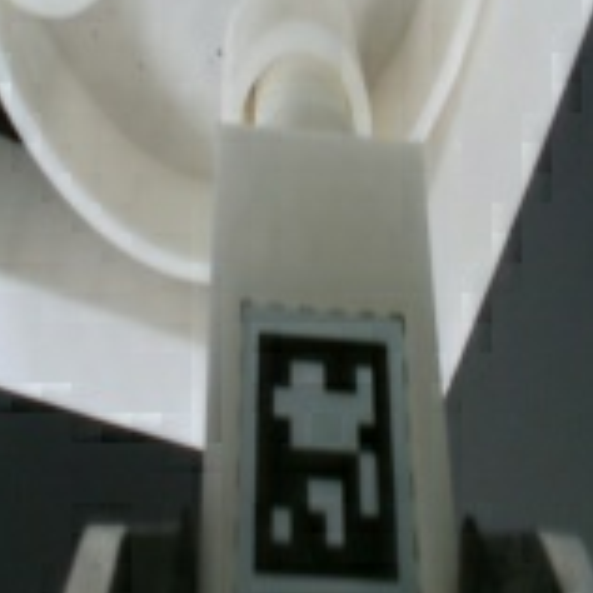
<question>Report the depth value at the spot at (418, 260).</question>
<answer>8.3 cm</answer>
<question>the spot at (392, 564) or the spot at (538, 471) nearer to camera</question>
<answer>the spot at (392, 564)</answer>
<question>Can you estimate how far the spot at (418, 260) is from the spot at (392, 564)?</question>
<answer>2.4 cm</answer>
